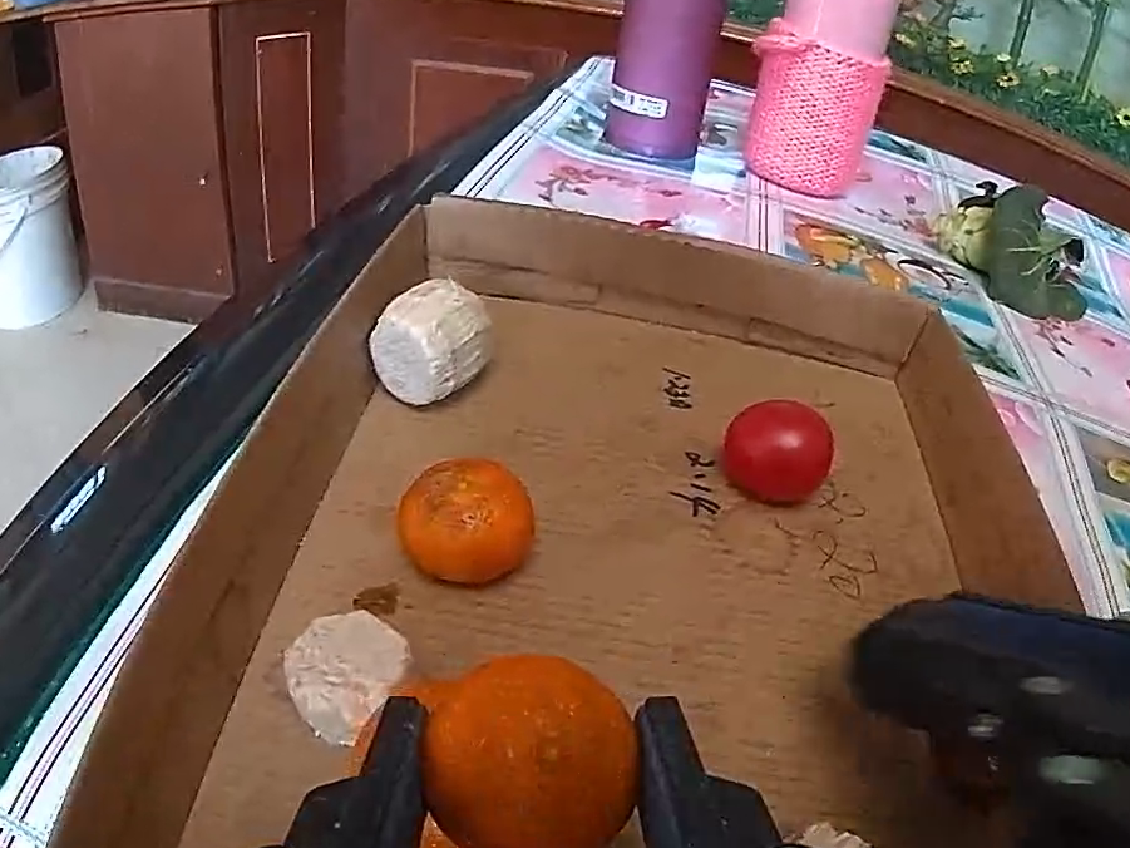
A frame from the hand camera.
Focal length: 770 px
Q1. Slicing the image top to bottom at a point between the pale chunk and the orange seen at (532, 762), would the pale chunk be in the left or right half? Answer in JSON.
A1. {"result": "left"}

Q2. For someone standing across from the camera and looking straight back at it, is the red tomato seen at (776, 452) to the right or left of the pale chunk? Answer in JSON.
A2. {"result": "left"}

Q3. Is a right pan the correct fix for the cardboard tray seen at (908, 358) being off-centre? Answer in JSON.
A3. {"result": "yes"}

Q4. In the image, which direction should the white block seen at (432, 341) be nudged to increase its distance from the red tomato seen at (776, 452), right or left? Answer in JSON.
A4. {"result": "left"}

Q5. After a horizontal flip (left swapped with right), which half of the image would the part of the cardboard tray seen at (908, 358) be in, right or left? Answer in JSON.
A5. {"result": "left"}

